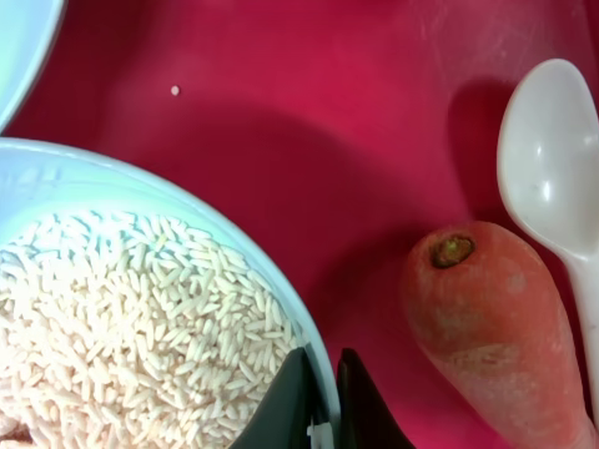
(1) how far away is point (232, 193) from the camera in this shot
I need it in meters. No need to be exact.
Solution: 0.11 meters
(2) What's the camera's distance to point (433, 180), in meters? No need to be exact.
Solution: 0.11 meters
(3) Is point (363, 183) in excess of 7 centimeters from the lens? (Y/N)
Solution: Y
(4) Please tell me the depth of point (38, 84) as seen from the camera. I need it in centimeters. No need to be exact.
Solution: 10 centimeters
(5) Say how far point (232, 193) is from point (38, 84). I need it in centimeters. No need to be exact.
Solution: 5 centimeters
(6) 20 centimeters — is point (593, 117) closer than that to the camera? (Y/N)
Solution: Y
